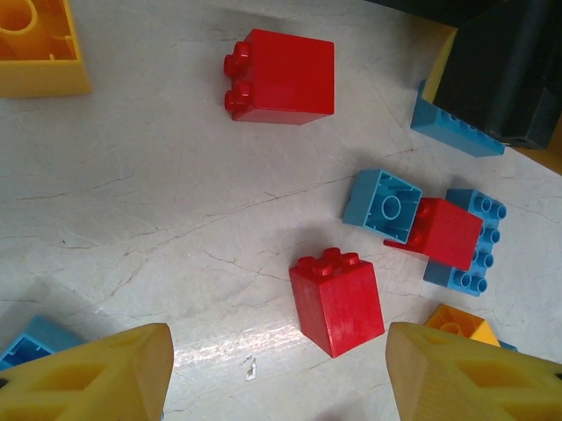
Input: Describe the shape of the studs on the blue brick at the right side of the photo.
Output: The studs are short, round cylinders.
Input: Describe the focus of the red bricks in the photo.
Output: Fairly sharp
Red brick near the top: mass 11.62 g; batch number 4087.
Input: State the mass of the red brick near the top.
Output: 11.62 g
Input: Looking at the image, how far left or right of the fingertips is the red lego at column 338, row 303 (centimeters)? Just the number. Count right as positive.
Output: +2.9
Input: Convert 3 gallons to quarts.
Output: 12 quarts
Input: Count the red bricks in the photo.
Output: There are three red bricks.
